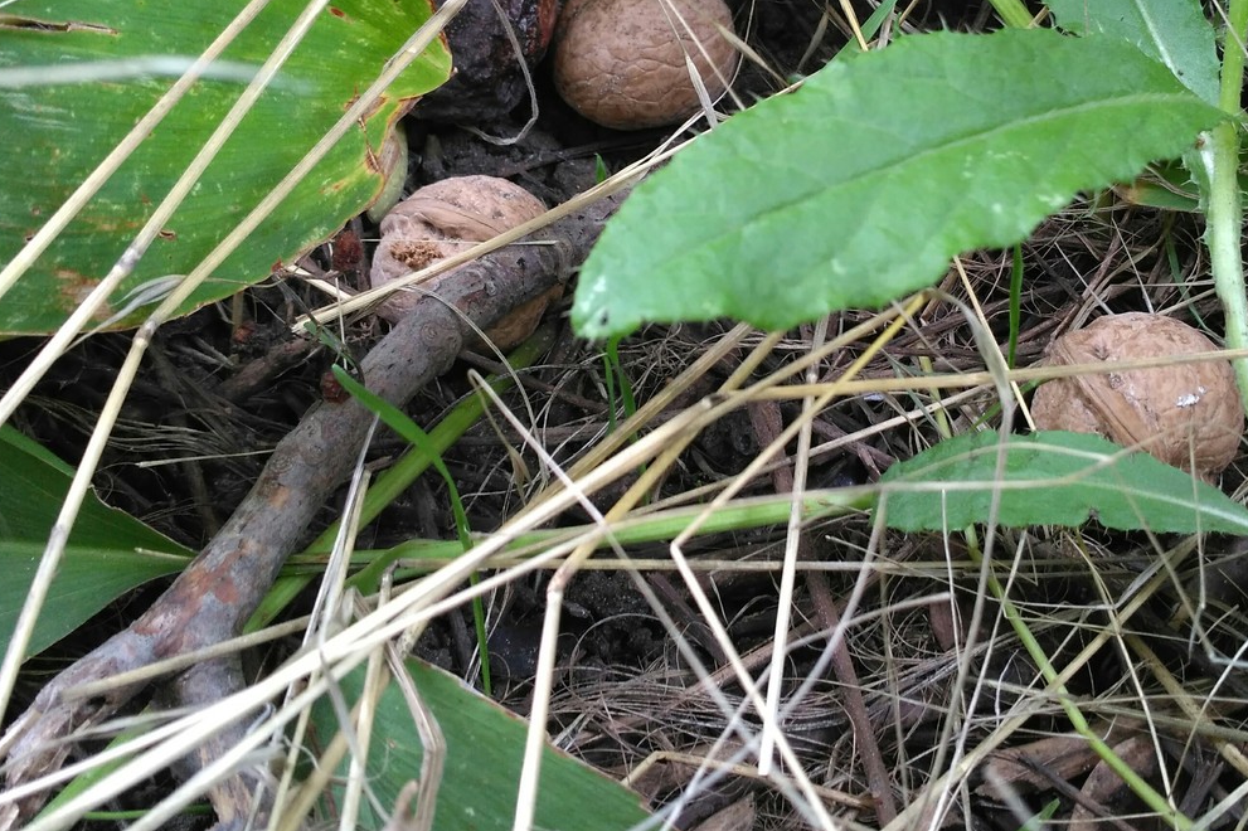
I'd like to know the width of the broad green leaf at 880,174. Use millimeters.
Around 34 millimeters across.
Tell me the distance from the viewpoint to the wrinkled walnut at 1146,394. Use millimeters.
Depth: 296 millimeters.
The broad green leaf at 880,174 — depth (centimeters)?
Roughly 24 centimeters.
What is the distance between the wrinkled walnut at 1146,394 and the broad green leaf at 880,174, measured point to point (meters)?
Approximately 0.08 meters.
